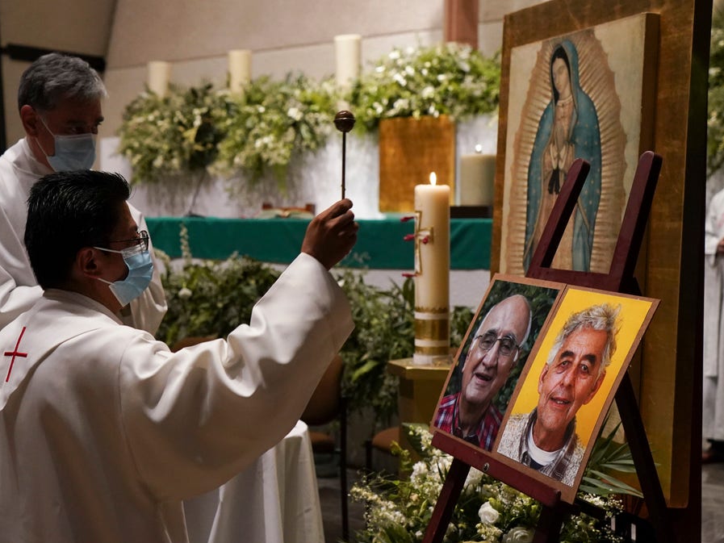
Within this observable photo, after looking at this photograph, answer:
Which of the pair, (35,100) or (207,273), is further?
(207,273)

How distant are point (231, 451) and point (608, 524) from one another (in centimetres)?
129

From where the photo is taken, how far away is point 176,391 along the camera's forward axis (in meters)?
1.74

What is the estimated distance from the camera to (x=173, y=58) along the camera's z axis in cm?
1115

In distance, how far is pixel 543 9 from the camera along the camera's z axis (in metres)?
3.30

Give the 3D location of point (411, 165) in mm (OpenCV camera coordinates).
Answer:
(317, -681, 6557)

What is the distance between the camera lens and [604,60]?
2.98 m

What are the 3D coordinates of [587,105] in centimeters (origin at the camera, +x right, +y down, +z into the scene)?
(68, -50, 306)

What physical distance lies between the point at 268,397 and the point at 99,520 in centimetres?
41

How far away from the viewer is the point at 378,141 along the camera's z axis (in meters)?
6.70

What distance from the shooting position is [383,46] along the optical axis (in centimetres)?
931

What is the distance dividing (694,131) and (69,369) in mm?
1770

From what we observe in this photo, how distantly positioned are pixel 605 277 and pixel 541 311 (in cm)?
21

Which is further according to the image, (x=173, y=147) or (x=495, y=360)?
(x=173, y=147)

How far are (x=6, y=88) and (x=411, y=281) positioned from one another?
745 cm

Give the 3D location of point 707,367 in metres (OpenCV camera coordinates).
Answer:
(2.15, 0.60, 6.38)

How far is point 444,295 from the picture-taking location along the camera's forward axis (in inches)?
138

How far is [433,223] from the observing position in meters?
3.42

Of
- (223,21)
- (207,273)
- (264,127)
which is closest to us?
(207,273)

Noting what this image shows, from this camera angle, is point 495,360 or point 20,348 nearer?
point 20,348

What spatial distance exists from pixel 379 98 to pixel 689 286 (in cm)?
416

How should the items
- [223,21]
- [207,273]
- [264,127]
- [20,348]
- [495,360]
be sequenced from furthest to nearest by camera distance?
[223,21] → [264,127] → [207,273] → [495,360] → [20,348]

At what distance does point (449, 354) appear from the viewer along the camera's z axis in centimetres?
365
